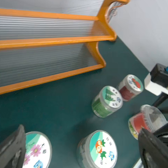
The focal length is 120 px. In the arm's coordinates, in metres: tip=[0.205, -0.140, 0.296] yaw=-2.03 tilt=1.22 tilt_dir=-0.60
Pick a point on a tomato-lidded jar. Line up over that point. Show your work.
Tomato-lidded jar: pixel (130, 87)
Going straight down, the gripper lands at: (46, 160)
Offset right in the image ≈ 0.287 m
Offset up in the image ≈ 0.232 m
Image right, in the arm's axes = (cos(yaw), sin(yaw)) = (cos(-2.03), sin(-2.03)) = (-0.443, -0.896)
Image up, in the arm's axes = (-sin(yaw), cos(yaw)) = (0.896, -0.443)
Move = offset right × image right + offset up × image up = 0.287 × (-0.443, -0.896) + 0.232 × (0.896, -0.443) = (0.081, -0.360) m
Target = tip + move = (0.205, -0.140) + (0.081, -0.360) = (0.286, -0.500) m
Length of the move = √(0.081² + (-0.360)²) = 0.369 m
Lined up already (within 0.02 m)? 0.369 ≥ 0.02, so no
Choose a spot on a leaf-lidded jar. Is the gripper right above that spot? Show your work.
Leaf-lidded jar: pixel (107, 101)
Going straight down, the gripper lands at: (46, 160)
Offset right in the image ≈ 0.166 m
Offset up in the image ≈ 0.152 m
Image right, in the arm's axes = (cos(yaw), sin(yaw)) = (cos(-2.03), sin(-2.03)) = (-0.443, -0.896)
Image up, in the arm's axes = (-sin(yaw), cos(yaw)) = (0.896, -0.443)
Move = offset right × image right + offset up × image up = 0.166 × (-0.443, -0.896) + 0.152 × (0.896, -0.443) = (0.063, -0.216) m
Target = tip + move = (0.205, -0.140) + (0.063, -0.216) = (0.268, -0.356) m
Length of the move = √(0.063² + (-0.216)²) = 0.225 m
Lined up (within 0.02 m)? 0.225 ≥ 0.02, so no
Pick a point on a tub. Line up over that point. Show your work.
Tub: pixel (147, 121)
Going straight down, the gripper lands at: (46, 160)
Offset right in the image ≈ 0.195 m
Offset up in the image ≈ 0.064 m
Image right, in the arm's axes = (cos(yaw), sin(yaw)) = (cos(-2.03), sin(-2.03)) = (-0.443, -0.896)
Image up, in the arm's axes = (-sin(yaw), cos(yaw)) = (0.896, -0.443)
Move = offset right × image right + offset up × image up = 0.195 × (-0.443, -0.896) + 0.064 × (0.896, -0.443) = (-0.029, -0.203) m
Target = tip + move = (0.205, -0.140) + (-0.029, -0.203) = (0.176, -0.343) m
Length of the move = √((-0.029)² + (-0.203)²) = 0.205 m
Lined up already (within 0.02 m)? 0.205 ≥ 0.02, so no
